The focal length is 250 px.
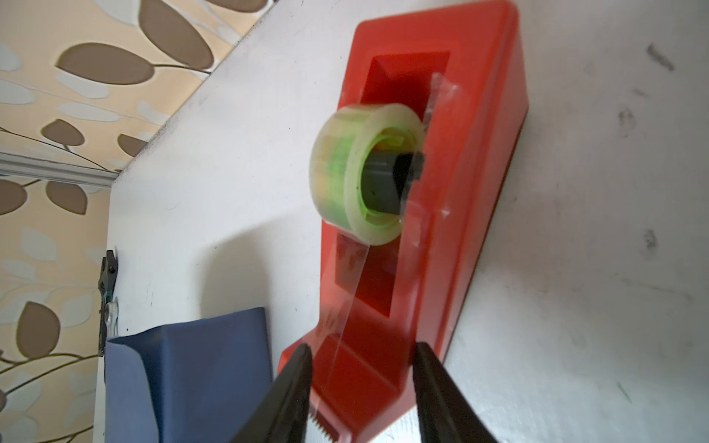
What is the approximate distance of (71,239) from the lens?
23.32 inches

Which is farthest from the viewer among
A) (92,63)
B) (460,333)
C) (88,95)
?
(88,95)

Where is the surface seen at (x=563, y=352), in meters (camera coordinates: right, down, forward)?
(0.085, 0.054, 0.104)

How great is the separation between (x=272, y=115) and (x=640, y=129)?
25.5 cm

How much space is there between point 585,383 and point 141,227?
1.998 feet

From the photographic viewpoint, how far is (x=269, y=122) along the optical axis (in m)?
0.246

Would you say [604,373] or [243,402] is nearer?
[604,373]

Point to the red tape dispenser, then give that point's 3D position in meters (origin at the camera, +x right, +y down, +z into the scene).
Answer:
(479, 192), at (0.042, -0.008, 0.090)

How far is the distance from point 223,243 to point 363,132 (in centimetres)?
26.1

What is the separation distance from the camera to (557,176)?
0.365 feet

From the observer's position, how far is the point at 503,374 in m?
0.116

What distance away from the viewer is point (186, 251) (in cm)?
33.2

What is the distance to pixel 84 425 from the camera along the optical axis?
558mm

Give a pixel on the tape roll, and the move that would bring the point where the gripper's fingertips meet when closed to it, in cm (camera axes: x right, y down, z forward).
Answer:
[345,172], offset (-0.4, -6.2, -2.1)

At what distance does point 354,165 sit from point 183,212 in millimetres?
374

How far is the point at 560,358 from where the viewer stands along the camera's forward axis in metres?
0.105

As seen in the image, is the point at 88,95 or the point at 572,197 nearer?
the point at 572,197

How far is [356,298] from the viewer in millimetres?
104

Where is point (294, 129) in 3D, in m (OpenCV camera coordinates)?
(-0.062, -0.073, 0.223)
